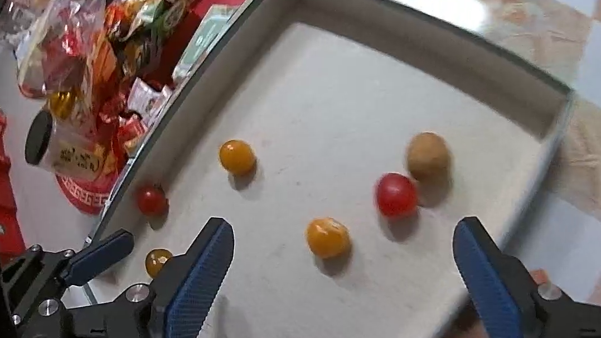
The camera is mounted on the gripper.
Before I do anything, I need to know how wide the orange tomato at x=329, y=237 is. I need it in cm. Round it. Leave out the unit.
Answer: 2
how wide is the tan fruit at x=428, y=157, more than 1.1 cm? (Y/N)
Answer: Y
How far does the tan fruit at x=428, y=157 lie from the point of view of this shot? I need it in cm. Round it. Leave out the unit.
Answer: 16
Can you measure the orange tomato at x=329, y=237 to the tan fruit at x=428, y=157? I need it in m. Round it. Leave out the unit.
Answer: 0.06
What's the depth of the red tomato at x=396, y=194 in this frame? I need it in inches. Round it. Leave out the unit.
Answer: 6
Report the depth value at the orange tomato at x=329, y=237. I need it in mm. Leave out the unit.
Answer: 167
